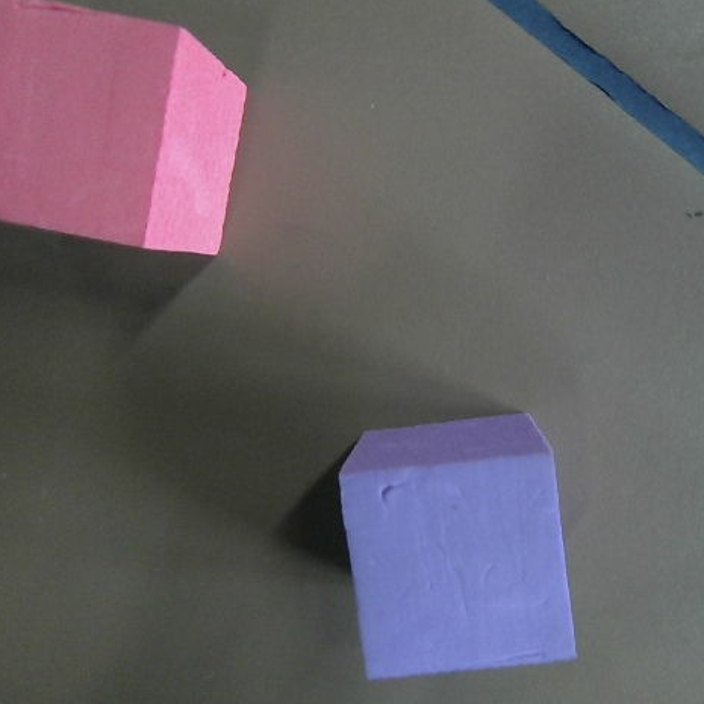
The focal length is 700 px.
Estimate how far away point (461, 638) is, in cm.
19.6
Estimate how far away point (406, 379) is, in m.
0.252
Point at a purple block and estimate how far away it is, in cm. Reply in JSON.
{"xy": [451, 518], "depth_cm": 19.3}
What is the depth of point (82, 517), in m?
0.259
